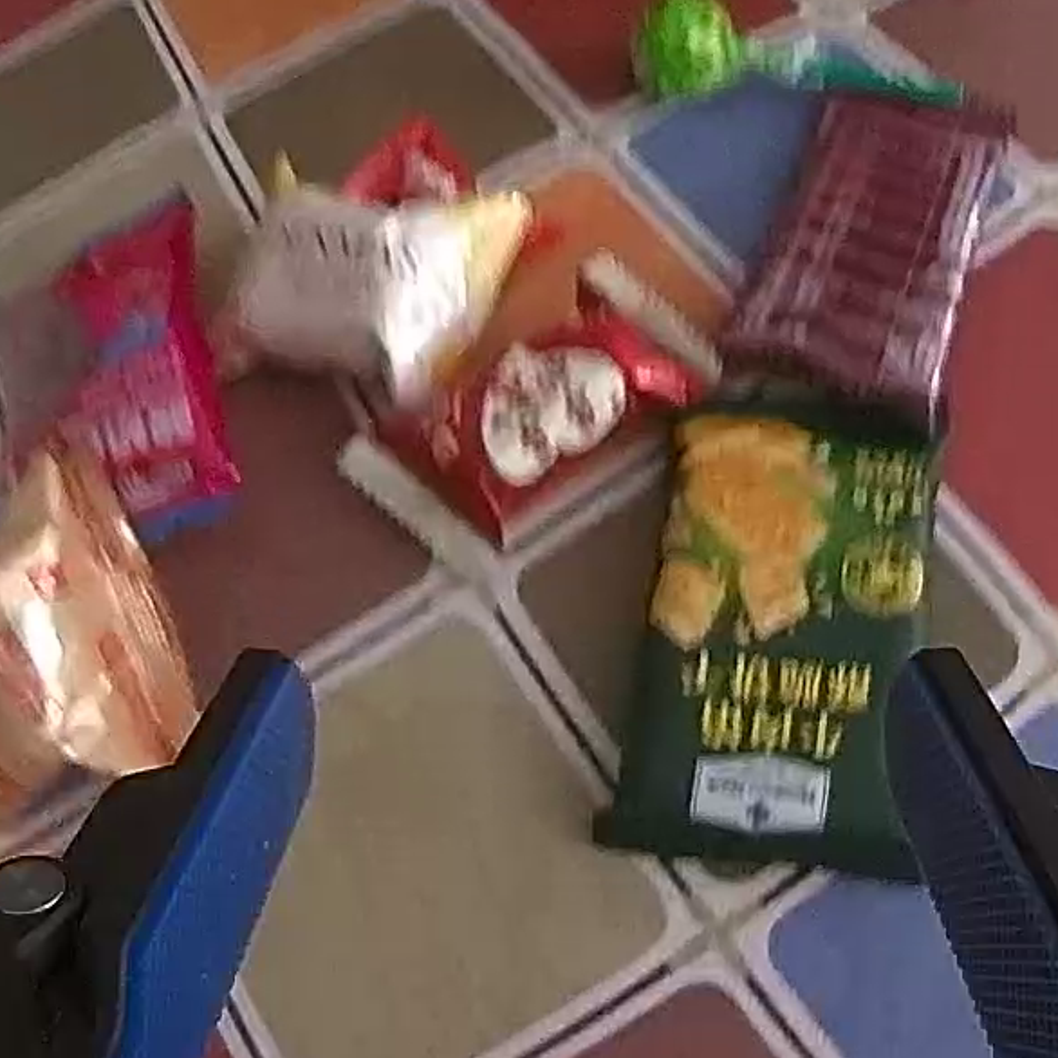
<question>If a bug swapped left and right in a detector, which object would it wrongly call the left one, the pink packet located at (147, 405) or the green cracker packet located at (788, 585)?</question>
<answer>the green cracker packet</answer>
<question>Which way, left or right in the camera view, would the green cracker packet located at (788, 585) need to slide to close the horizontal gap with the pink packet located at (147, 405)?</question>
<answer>left</answer>
